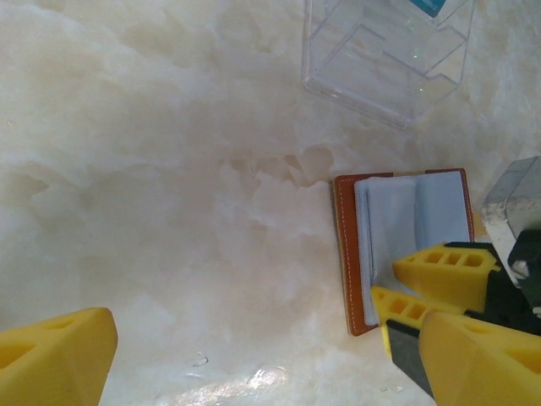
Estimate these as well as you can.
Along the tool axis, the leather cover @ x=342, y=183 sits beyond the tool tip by 13.0cm.
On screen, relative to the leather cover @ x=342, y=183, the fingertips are lower.
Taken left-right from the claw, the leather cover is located 4.8cm to the right.
